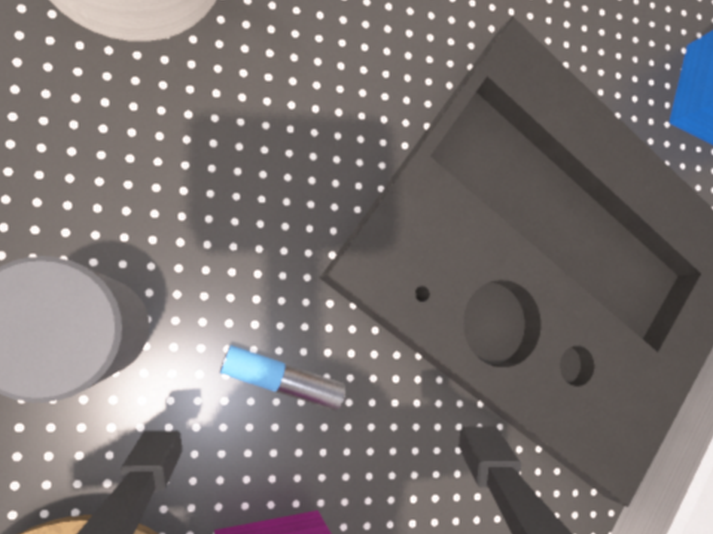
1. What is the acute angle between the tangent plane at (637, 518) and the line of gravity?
Around 0 deg.
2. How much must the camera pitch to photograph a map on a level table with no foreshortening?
Around 19 deg.
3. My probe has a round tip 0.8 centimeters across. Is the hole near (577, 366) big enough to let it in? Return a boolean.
True
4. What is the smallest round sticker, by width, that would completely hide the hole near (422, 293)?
Around 0.6 centimeters.
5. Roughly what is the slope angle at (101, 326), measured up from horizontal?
Around 0 deg.
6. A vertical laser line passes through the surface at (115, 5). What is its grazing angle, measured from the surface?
Around 0 deg.
